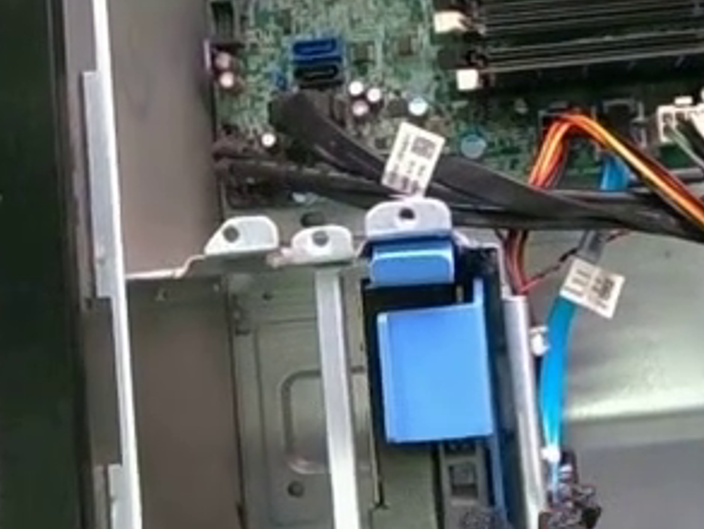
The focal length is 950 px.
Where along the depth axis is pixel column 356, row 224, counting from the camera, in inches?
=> approx. 13.6 in
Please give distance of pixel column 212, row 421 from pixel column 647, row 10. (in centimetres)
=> approx. 20.2 cm
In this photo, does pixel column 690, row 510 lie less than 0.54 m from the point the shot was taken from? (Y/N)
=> Y
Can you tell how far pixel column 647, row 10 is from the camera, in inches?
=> approx. 12.3 in
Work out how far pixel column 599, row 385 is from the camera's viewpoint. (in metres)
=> approx. 0.341 m
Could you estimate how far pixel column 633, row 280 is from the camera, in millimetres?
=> approx. 338 mm
